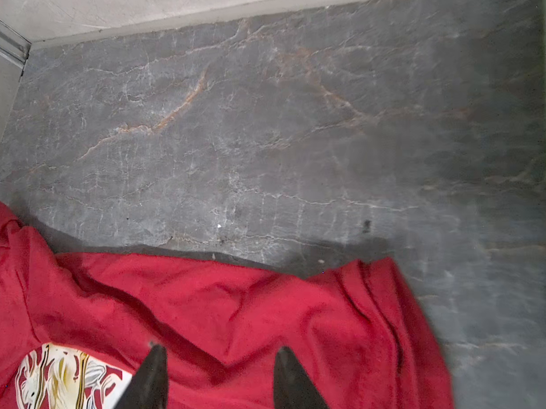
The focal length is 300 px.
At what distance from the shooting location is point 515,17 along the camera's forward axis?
22.0cm

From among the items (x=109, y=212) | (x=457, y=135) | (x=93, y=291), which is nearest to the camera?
(x=457, y=135)

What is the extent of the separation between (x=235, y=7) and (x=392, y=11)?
0.468 feet

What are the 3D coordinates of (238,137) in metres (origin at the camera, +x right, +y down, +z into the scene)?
(-0.033, -0.056, 0.263)

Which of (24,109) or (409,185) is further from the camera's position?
(24,109)

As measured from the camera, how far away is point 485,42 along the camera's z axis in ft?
0.731

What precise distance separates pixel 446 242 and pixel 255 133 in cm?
15.4

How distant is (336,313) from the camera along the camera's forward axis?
0.672 feet

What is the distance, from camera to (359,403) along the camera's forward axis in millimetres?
198

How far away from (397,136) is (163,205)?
202 millimetres

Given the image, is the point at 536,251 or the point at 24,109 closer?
the point at 536,251

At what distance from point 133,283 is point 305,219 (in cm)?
16.3

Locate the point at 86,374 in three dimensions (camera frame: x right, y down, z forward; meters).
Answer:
(-0.177, 0.152, 0.266)

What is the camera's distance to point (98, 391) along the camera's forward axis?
25.9 cm

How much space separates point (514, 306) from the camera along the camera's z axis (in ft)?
0.639

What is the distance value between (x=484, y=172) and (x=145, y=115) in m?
0.291

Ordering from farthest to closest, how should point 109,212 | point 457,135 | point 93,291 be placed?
point 109,212 → point 93,291 → point 457,135

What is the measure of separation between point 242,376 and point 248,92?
216 millimetres

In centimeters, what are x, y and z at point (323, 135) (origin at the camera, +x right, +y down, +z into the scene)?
(3.7, -5.1, 24.2)

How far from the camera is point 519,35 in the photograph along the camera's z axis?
21.8cm

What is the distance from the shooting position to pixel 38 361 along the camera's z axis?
28.4 centimetres

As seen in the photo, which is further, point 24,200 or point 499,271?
point 24,200

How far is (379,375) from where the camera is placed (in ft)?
0.643
